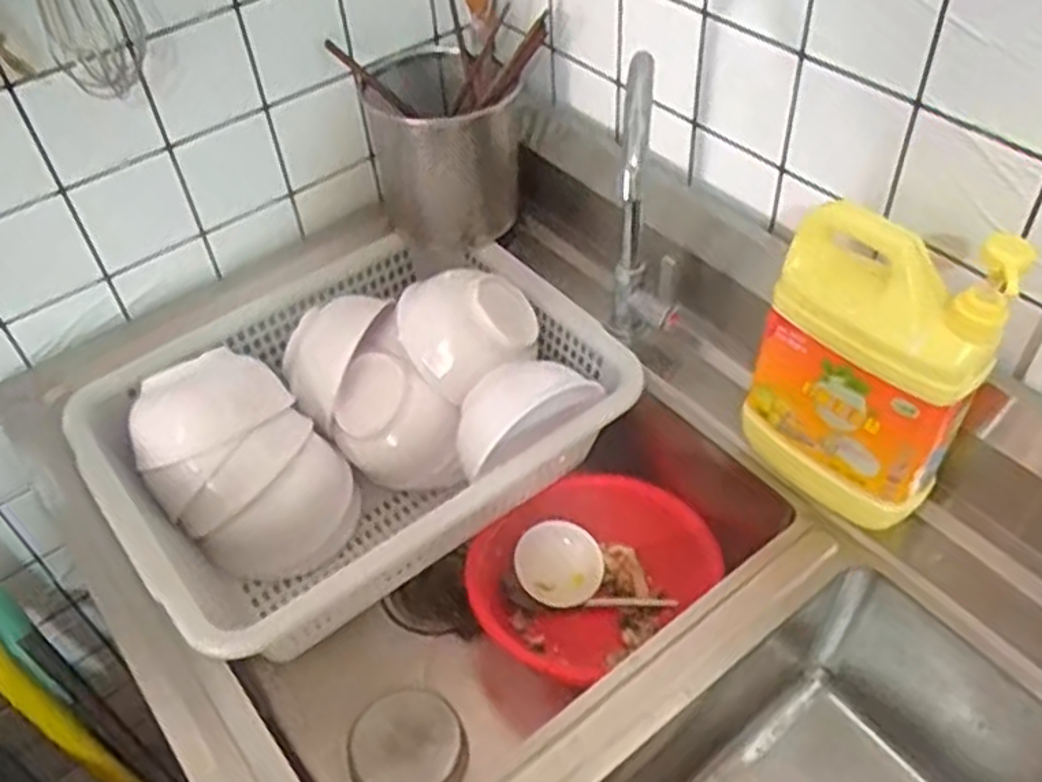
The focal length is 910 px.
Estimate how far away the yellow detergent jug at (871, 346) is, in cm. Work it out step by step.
Opposite edges: (993, 233), (879, 530)
Real size ~ 21.7 cm
Size in the image = sqrt((993 - 879)**2 + (530 - 233)**2) = 318 px
Depth = focal length * real size / size in the image = 910 * 21.7 / 318 = 62.1 cm
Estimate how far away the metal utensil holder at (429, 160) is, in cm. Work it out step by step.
Opposite edges: (439, 46), (439, 249)
Real size ~ 21.1 cm
Size in the image = 249 - 46 = 203 px
Depth = focal length * real size / size in the image = 910 * 21.1 / 203 = 94.6 cm
